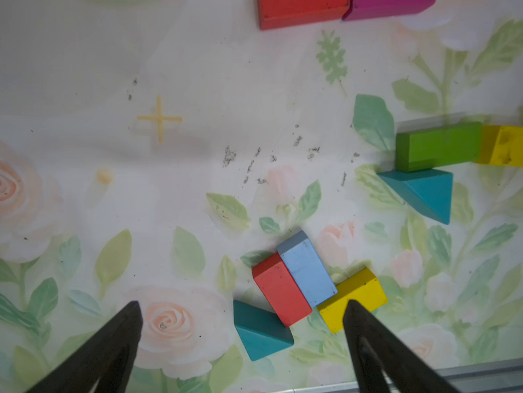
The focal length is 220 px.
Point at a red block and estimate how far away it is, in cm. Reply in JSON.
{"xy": [275, 281], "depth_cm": 19.2}
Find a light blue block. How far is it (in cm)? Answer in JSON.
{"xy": [296, 251], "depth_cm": 18.8}
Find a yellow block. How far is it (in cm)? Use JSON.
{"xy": [360, 288], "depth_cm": 20.0}
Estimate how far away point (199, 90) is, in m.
0.169
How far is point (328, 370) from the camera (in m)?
0.237
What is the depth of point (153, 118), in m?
0.172
